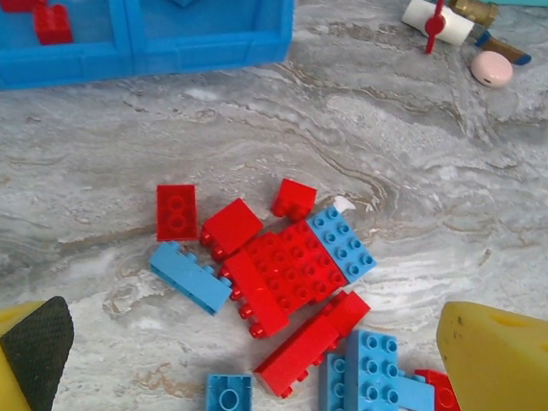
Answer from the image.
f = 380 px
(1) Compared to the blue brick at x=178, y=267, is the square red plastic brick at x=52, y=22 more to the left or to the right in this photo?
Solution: left
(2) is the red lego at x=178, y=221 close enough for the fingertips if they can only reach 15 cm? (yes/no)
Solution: no
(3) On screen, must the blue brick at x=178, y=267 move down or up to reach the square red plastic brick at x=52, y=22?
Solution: up
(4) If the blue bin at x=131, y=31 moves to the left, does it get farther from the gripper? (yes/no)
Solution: yes
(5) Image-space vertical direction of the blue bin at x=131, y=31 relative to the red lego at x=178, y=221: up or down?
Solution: up
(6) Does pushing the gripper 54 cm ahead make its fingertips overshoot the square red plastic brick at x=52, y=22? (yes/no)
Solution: yes
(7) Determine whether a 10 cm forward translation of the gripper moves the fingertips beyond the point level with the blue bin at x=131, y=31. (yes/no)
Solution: no
